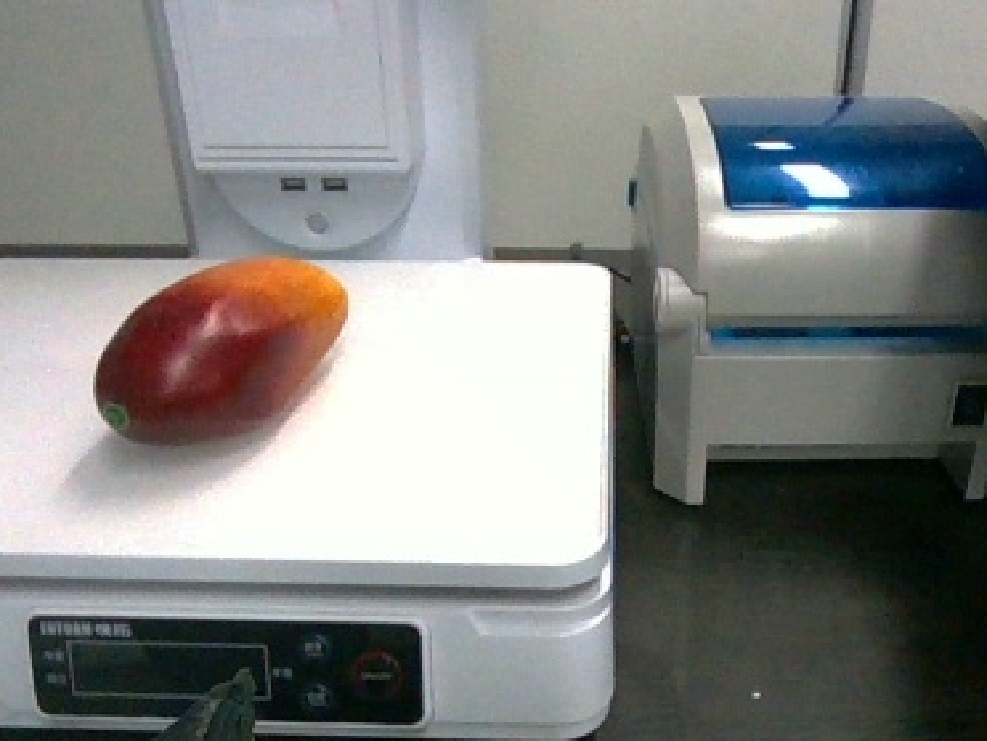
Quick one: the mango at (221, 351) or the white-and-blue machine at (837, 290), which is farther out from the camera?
white-and-blue machine
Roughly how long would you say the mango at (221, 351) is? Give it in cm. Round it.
10
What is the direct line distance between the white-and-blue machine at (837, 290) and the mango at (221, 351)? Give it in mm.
265
